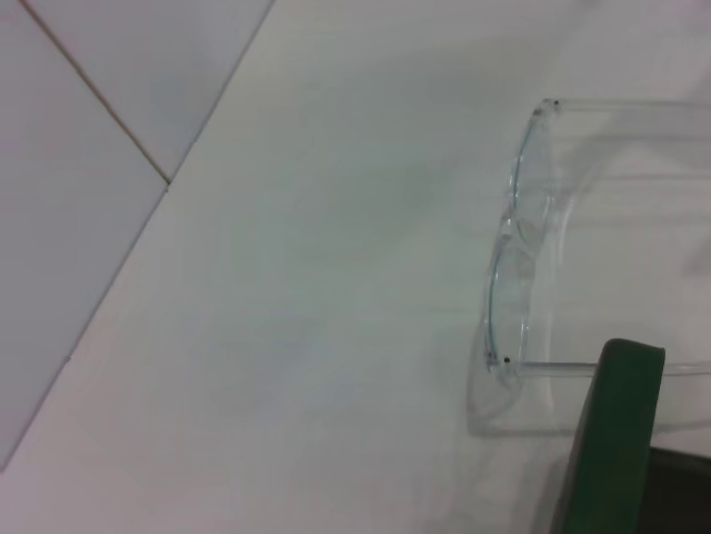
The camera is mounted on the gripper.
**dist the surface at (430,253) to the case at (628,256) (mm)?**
94

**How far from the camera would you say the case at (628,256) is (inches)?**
12.1

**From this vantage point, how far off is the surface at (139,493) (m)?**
0.327

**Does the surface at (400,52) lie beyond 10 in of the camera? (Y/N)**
Y

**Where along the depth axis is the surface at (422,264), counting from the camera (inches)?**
13.8

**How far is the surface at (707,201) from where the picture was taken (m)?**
0.310

